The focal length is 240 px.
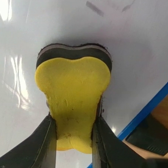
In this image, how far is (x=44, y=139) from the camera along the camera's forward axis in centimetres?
10.3

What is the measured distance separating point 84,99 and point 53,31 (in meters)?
0.063

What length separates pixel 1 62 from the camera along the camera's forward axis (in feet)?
0.602

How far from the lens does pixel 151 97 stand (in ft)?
0.554

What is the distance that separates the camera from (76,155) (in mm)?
221

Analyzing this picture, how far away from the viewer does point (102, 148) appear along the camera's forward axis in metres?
0.094

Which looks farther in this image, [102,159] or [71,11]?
[71,11]

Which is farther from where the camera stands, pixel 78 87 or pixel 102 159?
pixel 78 87

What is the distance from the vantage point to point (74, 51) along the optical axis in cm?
11.6

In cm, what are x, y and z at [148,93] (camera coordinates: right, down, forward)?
(4.4, 0.7, 16.9)

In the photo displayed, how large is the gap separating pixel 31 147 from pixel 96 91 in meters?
0.043

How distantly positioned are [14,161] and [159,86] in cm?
11.6

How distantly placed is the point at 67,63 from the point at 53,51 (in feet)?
0.038

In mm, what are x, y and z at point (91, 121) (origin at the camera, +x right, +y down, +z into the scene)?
(4, 20, 131)

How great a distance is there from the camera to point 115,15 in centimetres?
14.9

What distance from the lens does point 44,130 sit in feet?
0.382

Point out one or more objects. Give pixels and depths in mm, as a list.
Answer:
- yellow eraser (74, 91): 119 mm

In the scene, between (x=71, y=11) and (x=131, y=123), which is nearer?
(x=71, y=11)
